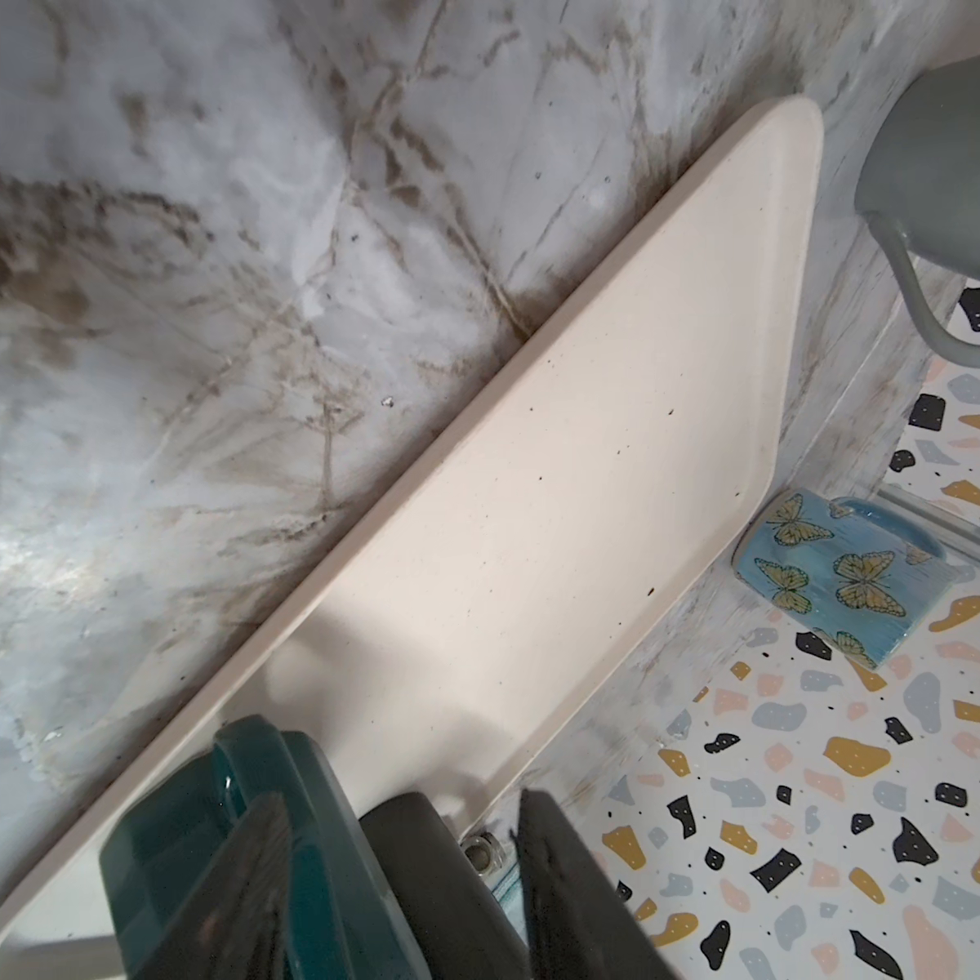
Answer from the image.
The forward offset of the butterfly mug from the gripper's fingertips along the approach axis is 26.9 centimeters.
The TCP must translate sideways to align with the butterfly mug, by 30.6 centimeters to the right.
